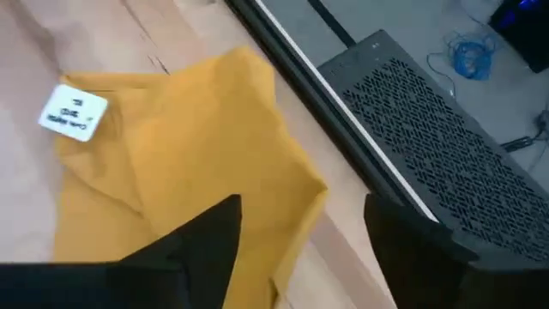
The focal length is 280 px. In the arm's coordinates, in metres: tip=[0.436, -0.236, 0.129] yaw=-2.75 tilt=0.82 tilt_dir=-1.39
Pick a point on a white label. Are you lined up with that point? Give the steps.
White label: at (73, 112)
Spot straight below the gripper: (255, 246)
Error right in the image ~ -0.145 m
Error up in the image ~ 0.088 m
Image right, in the arm's axes = (cos(yaw), sin(yaw)) = (cos(-2.75), sin(-2.75)) = (-0.924, -0.382)
Image up, in the arm's axes = (-sin(yaw), cos(yaw)) = (0.382, -0.924)
Move = error right * image right + error up * image up = -0.145 * (-0.924, -0.382) + 0.088 * (0.382, -0.924) = (0.168, -0.026) m
Goal = tip + move = (0.436, -0.236) + (0.168, -0.026) = (0.604, -0.262) m
Length of the move = sqrt(0.168**2 + (-0.026)**2) = 0.170 m
Lined up (within 0.02 m)? 0.170 >= 0.02, so no
